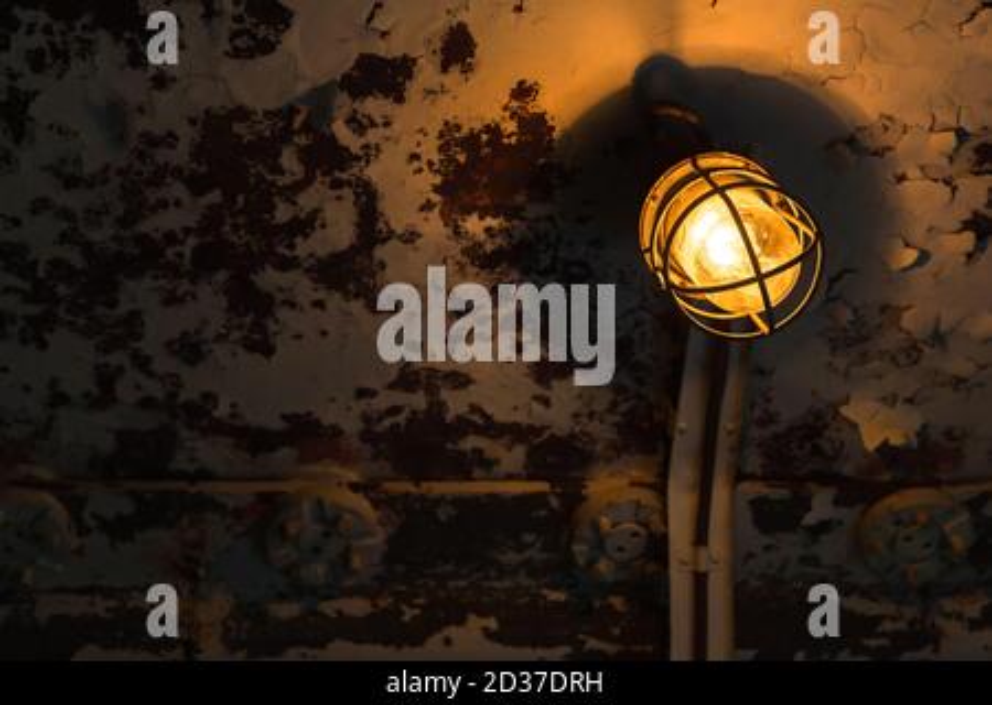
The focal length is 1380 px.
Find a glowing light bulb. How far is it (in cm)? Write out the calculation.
Pixel: (730, 252)
Edge pixels: (686, 219), (792, 287)
Apparent size = sqrt((792 - 686)**2 + (287 - 219)**2) = 126 px
True size ~ 9.2 cm
Distance = focal length * true size / apparent size = 1380 * 9.2 / 126 = 100.8 cm
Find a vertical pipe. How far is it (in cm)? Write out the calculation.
Pixel: (688, 492)
Edge pixels: (675, 659), (693, 329)
Apparent size = sqrt((693 - 675)**2 + (659 - 329)**2) = 330 px
True size ~ 28.7 cm
Distance = focal length * true size / apparent size = 1380 * 28.7 / 330 = 120.0 cm
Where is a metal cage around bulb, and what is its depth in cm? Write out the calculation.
Pixel: (730, 245)
Edge pixels: (666, 172), (794, 316)
Apparent size = sqrt((794 - 666)**2 + (316 - 172)**2) = 193 px
True size ~ 14.0 cm
Distance = focal length * true size / apparent size = 1380 * 14.0 / 193 = 100.1 cm
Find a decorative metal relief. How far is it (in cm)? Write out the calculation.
Pixel: (327, 538)
Edge pixels: (265, 538), (384, 540)
Apparent size = sqrt((384 - 265)**2 + (540 - 538)**2) = 119 px
True size ~ 10.4 cm
Distance = focal length * true size / apparent size = 1380 * 10.4 / 119 = 120.6 cm
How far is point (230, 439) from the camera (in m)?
1.21
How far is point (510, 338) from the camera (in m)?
1.18
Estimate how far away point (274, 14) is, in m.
1.07
